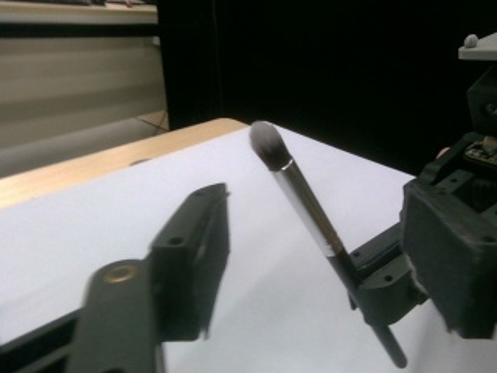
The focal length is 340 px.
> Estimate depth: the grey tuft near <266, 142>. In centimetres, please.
8.8cm
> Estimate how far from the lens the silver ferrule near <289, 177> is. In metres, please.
0.093m
